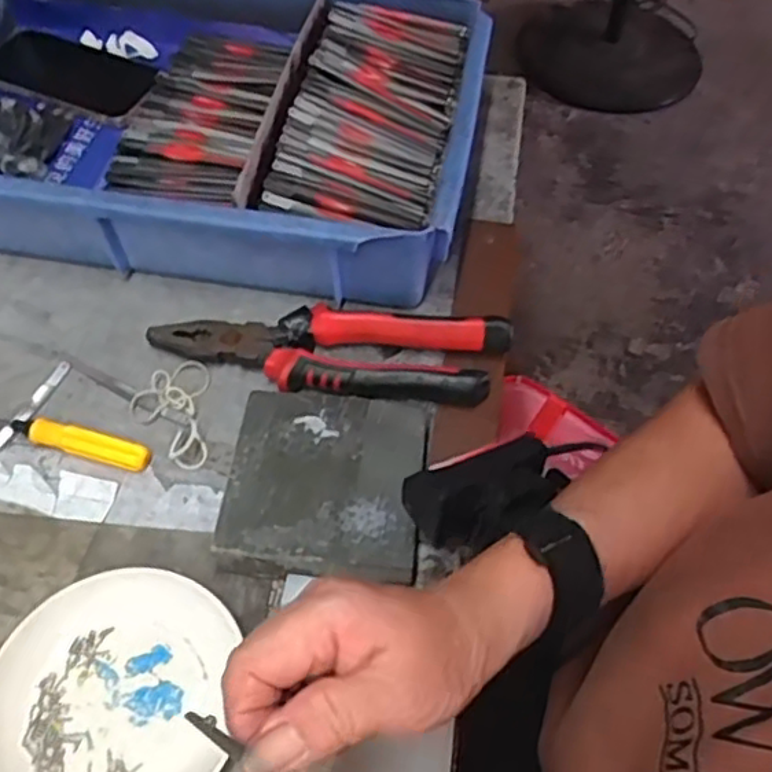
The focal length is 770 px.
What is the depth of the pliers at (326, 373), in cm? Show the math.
Opposite edges: (158, 325), (504, 353)
Actual size across the line of sight ≈ 21.8 cm
Size in pixels = √((504 − 158)² + (353 − 325)²) = 347 px
Distance = focal length × actual size / size in pixels = 770 × 21.8 / 347 = 48.4 cm
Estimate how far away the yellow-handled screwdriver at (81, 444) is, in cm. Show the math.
Opposite edges: (10, 423), (150, 461)
Actual size across the line of sight ≈ 8.4 cm
Size in pixels = √((150 − 10)² + (461 − 423)²) = 145 px
Distance = focal length × actual size / size in pixels = 770 × 8.4 / 145 = 44.6 cm
